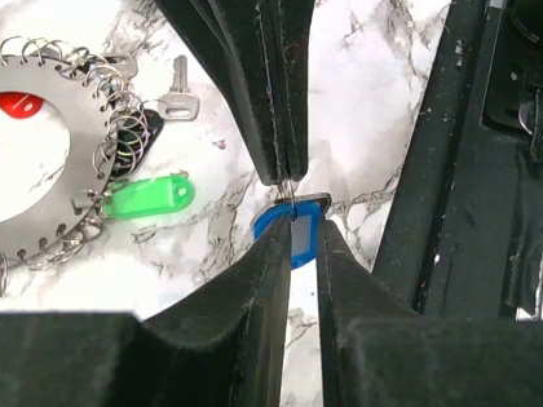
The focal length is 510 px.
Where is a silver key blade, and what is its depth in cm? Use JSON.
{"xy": [180, 96], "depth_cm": 32.0}
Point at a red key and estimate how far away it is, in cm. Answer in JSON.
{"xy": [12, 106], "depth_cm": 30.8}
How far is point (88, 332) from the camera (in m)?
0.034
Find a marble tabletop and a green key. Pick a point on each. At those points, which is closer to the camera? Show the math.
Marble tabletop: pixel (360, 8), depth ~ 36.8 cm
Green key: pixel (149, 198), depth ~ 28.0 cm
Compare the depths: 28.0 < 36.8
Closer to the camera: green key
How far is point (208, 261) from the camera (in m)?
0.269
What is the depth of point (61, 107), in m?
0.301
